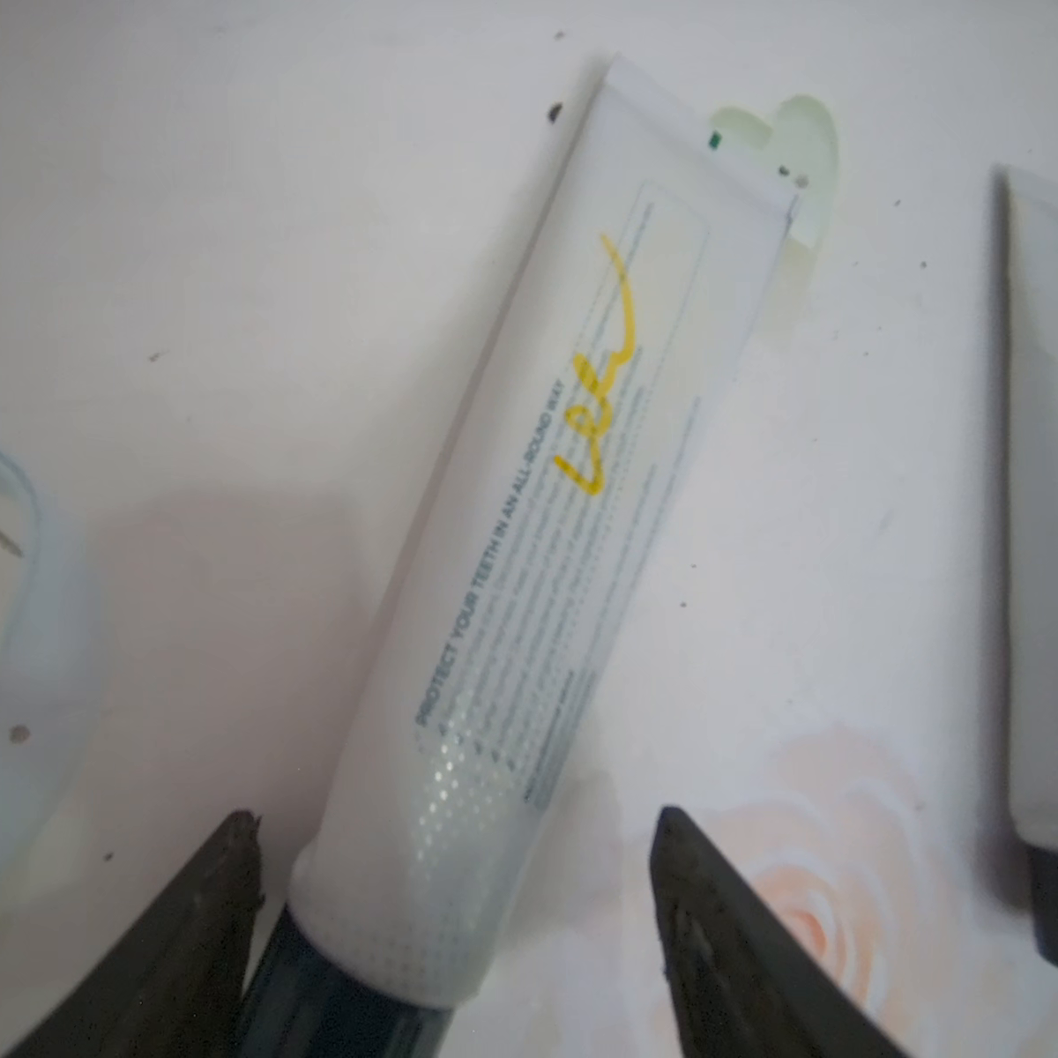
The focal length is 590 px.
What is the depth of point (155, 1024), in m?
0.063
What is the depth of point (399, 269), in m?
0.111
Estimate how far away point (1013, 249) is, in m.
0.136
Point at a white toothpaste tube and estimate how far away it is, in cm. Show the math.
Pixel: (559, 474)
Edge pixels: (412, 553), (620, 627)
Size in pixels = sqrt((620 - 412)**2 + (627 - 553)**2) = 221 px
True size ~ 3.8 cm
Distance = focal length * true size / size in pixels = 590 * 3.8 / 221 = 10.1 cm
